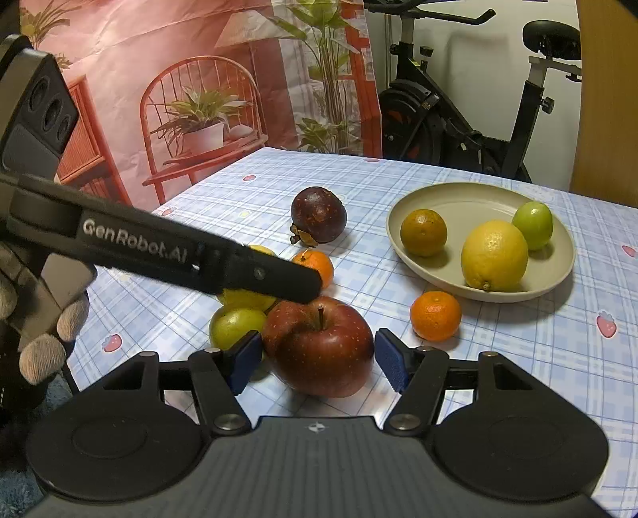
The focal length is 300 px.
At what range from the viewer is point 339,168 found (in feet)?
1.60

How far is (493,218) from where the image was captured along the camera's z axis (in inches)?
11.41

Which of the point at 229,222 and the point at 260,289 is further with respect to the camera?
the point at 229,222

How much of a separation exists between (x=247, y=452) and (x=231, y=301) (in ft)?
0.53

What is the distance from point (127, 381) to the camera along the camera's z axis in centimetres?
6.6

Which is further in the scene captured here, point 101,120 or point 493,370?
point 101,120

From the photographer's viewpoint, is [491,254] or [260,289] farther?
[491,254]

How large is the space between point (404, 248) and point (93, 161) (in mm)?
950

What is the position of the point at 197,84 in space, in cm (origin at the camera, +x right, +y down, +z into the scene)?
(-38.0, -56.8, 76.6)

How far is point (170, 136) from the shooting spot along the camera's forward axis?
0.81 metres

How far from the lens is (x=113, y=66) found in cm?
59.1

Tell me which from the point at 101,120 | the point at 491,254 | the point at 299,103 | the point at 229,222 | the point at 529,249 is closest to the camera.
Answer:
the point at 491,254

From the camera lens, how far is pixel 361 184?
0.42 meters

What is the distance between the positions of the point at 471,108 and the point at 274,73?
87.9 cm

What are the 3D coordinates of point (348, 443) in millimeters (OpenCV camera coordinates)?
(6, 35, 50)

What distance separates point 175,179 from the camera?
2.934ft

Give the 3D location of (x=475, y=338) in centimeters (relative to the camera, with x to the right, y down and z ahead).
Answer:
(11.5, 5.5, 19.0)

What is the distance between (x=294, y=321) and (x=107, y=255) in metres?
0.09

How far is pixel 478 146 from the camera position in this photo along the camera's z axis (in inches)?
28.33

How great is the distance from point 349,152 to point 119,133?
87.2cm

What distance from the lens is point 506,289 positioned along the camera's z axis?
18.4cm

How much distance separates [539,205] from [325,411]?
0.844 ft

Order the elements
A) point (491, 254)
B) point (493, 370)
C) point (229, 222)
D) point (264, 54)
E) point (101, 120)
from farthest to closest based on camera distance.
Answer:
point (264, 54), point (101, 120), point (229, 222), point (491, 254), point (493, 370)
